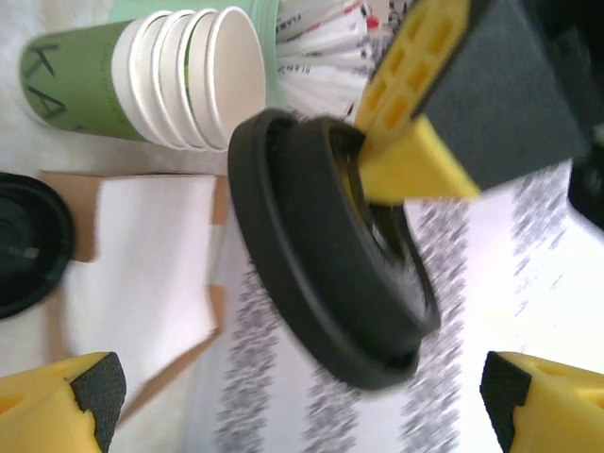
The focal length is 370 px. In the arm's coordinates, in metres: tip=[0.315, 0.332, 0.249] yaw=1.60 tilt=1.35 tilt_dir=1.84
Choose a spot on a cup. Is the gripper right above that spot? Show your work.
Cup: at (223, 101)
Going straight down, the gripper lands at: (304, 370)
Error right in the picture ~ 0.129 m (as if seen from straight overhead; perspective puts the point's pixel left of the landing spot)
Error up in the picture ~ 0.082 m
Picture right, in the arm's axes = (cos(yaw), sin(yaw)) = (cos(1.60), sin(1.60)) = (-0.029, 1.000)
Picture up, in the arm's axes = (-sin(yaw), cos(yaw)) = (-1.000, -0.029)
Move = error right * picture right + error up * picture up = 0.129 * (-0.029, 1.000) + 0.082 * (-1.000, -0.029) = (-0.086, 0.127) m
Goal = tip + move = (0.315, 0.332) + (-0.086, 0.127) = (0.229, 0.459) m
Length of the move = sqrt((-0.086)**2 + 0.127**2) = 0.153 m
Lined up (within 0.02 m)? 0.153 >= 0.02, so no
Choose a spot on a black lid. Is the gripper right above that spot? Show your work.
Black lid: at (36, 224)
Going straight down, the gripper lands at: (304, 370)
Error right in the picture ~ 0.115 m (as if seen from straight overhead; perspective puts the point's pixel left of the landing spot)
Error up in the picture ~ 0.007 m
Picture right, in the arm's axes = (cos(yaw), sin(yaw)) = (cos(1.60), sin(1.60)) = (-0.029, 1.000)
Picture up, in the arm's axes = (-sin(yaw), cos(yaw)) = (-1.000, -0.029)
Move = error right * picture right + error up * picture up = 0.115 * (-0.029, 1.000) + 0.007 * (-1.000, -0.029) = (-0.010, 0.115) m
Goal = tip + move = (0.315, 0.332) + (-0.010, 0.115) = (0.305, 0.447) m
Length of the move = sqrt((-0.010)**2 + 0.115**2) = 0.115 m
Lined up (within 0.02 m)? 0.115 >= 0.02, so no
